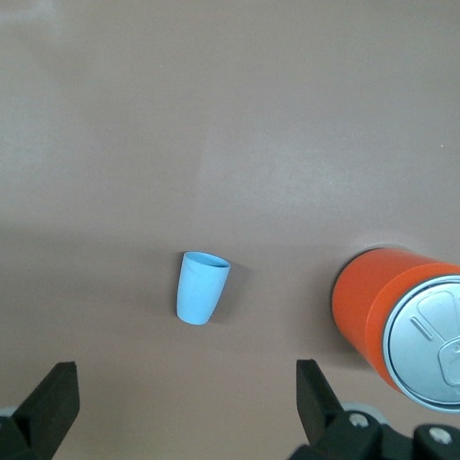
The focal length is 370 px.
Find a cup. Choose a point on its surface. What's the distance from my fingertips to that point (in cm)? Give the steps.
Where the fingertips would meet: at (187, 366), depth ≈ 16.4 cm
Cup: at (201, 288), depth ≈ 58.8 cm
Forward = object depth - fingertip depth = 58.8 - 16.4 = 42.4 cm
Right of the fingertips ≈ -0.6 cm
Down from the fingertips ≈ 3.1 cm
Distance = sqrt(forward^2 + right^2 + down^2) = sqrt(42.4^2 + (-0.6)^2 + 3.1^2) = 42.5 cm
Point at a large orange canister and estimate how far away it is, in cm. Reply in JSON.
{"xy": [402, 316], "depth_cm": 43.9}
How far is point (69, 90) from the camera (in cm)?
63.3
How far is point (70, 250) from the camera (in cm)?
66.1
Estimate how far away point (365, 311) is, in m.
0.487
